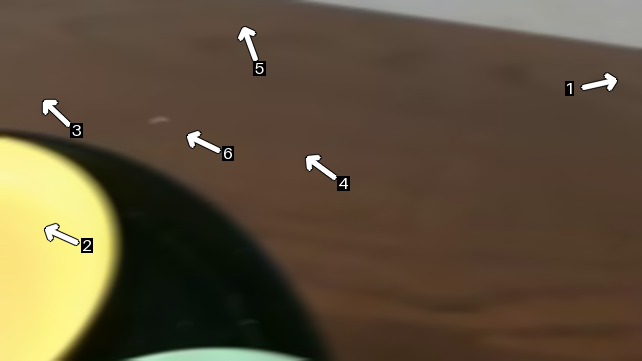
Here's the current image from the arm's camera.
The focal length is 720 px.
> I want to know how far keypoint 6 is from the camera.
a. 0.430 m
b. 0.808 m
a
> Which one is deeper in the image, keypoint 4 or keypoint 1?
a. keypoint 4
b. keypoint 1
b
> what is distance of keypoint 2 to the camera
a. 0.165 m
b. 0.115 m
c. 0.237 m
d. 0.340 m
d
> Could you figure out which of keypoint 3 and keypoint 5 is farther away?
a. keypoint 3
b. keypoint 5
b
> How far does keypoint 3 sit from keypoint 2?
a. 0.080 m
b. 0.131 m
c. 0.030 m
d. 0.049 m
b
